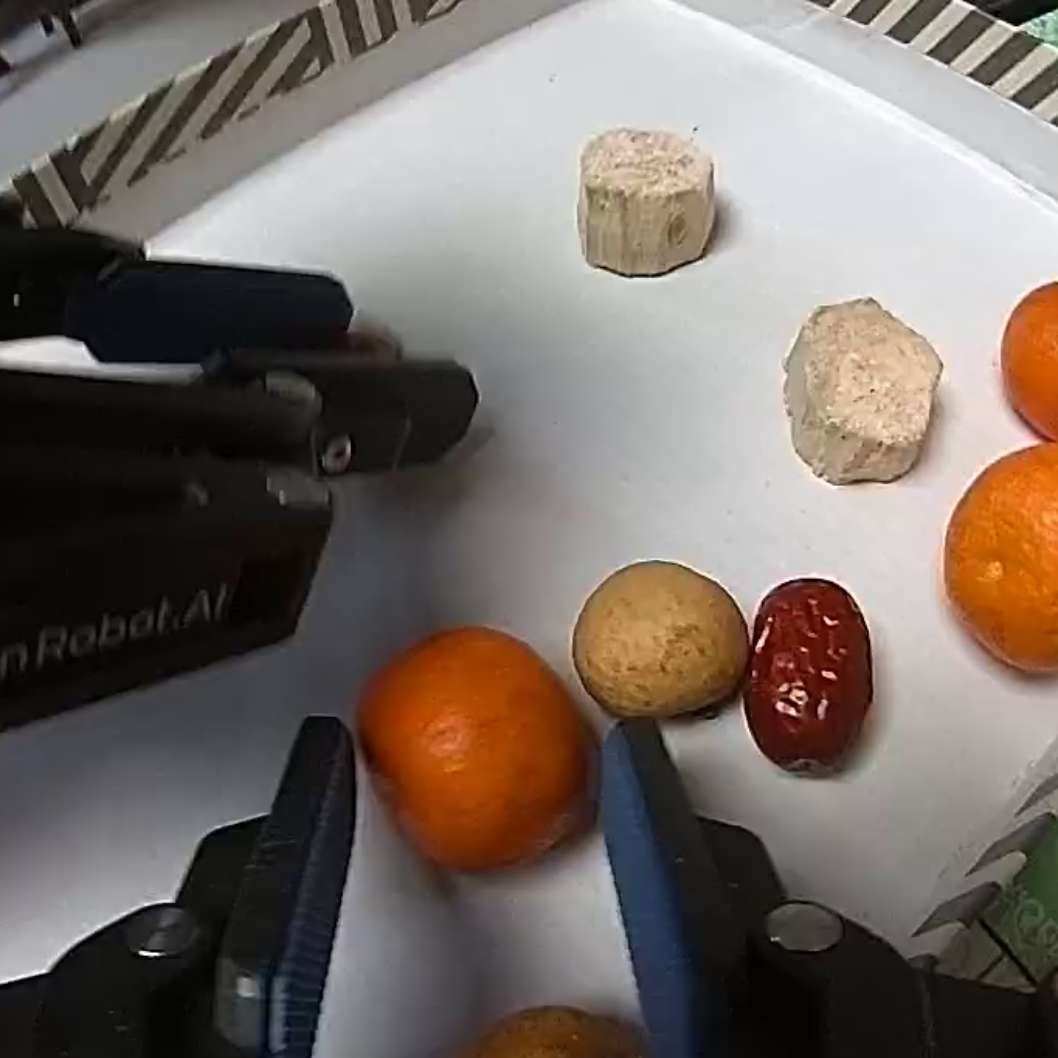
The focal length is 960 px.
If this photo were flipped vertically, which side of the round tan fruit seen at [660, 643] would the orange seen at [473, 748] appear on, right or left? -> left
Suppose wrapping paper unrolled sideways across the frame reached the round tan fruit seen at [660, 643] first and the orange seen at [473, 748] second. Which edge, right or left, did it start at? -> right
